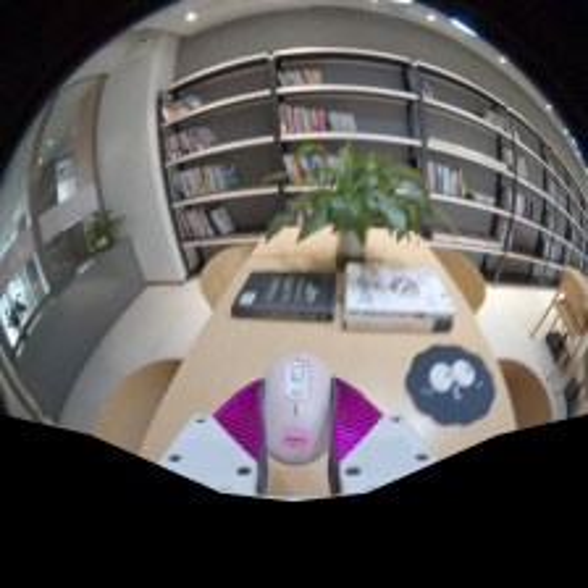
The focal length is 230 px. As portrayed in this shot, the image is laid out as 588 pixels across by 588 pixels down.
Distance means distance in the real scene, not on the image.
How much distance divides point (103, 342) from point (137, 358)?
627 millimetres

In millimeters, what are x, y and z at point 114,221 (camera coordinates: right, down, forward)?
(-1875, -743, 1730)

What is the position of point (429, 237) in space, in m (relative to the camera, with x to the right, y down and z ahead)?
(1.173, -0.485, 1.713)

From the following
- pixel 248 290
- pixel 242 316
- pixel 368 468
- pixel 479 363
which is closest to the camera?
pixel 368 468

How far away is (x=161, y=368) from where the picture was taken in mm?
475

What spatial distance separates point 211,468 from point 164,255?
247.8cm

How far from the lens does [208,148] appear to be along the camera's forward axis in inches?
64.41

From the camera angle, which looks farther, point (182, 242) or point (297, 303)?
point (182, 242)

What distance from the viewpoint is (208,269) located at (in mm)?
837

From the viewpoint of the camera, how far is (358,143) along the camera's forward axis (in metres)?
1.611

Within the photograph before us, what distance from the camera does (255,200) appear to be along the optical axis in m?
2.066

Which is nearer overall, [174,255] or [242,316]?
[242,316]

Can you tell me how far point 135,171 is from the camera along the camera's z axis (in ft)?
5.103

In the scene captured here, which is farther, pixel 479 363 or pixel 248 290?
pixel 248 290

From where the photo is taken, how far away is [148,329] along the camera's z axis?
1.728 meters

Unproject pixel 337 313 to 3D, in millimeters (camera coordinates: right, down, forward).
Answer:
(101, 48, 538)

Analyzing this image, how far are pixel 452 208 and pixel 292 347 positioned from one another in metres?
2.247

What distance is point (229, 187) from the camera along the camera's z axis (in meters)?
1.894

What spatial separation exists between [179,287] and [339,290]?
213.7cm

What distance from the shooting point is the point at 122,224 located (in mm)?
1919

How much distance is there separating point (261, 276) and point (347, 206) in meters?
0.309

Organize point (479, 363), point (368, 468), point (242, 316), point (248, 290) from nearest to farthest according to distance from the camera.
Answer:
point (368, 468) → point (479, 363) → point (242, 316) → point (248, 290)

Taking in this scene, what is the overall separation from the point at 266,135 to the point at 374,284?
5.946 feet
